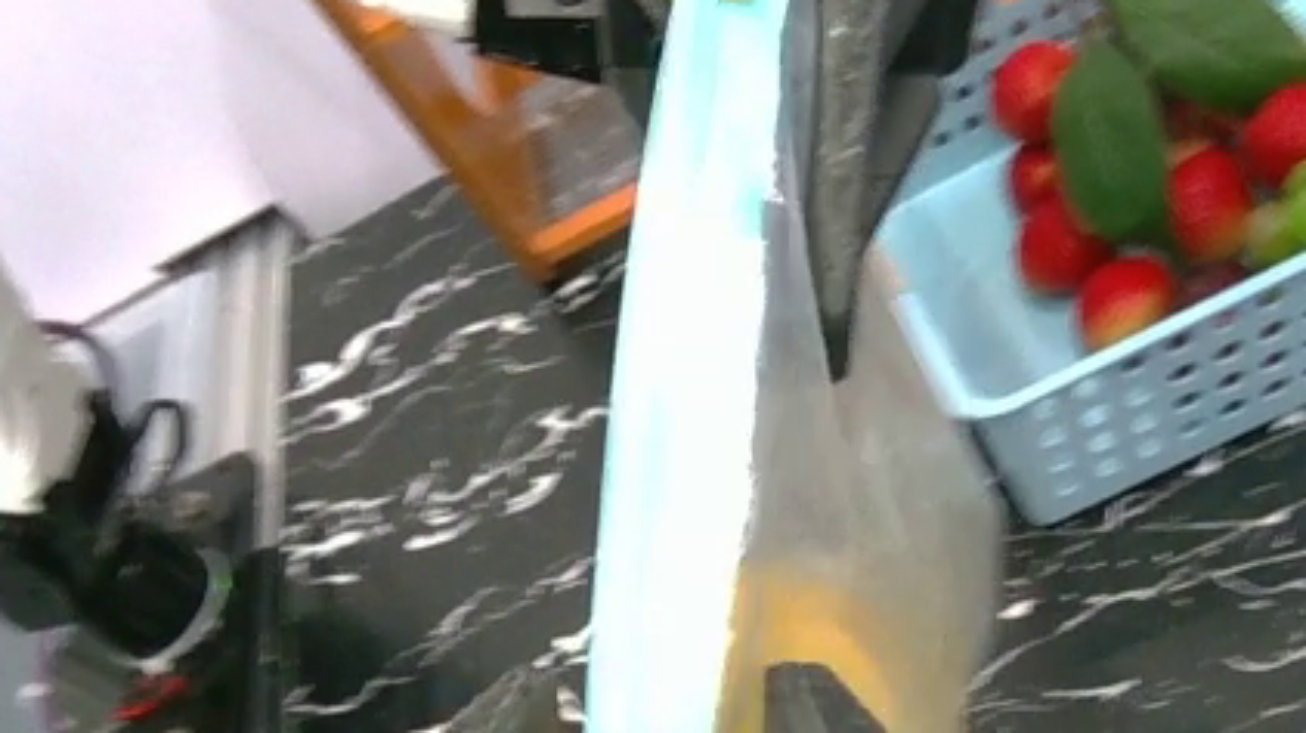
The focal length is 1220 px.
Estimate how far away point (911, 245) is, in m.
0.531
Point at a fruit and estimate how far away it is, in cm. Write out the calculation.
Position in the image: (1029, 72)
Edges: (1012, 138), (1041, 40)
Size in pixels = sqrt((1041 - 1012)^2 + (138 - 40)^2) = 102 px
Actual size ≈ 3.6 cm
Depth = focal length * actual size / size in pixels = 1220 * 3.6 / 102 = 43.1 cm
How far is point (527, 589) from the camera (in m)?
0.521
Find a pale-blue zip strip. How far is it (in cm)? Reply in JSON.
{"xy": [694, 301], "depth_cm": 13.6}
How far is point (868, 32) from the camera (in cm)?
14.6
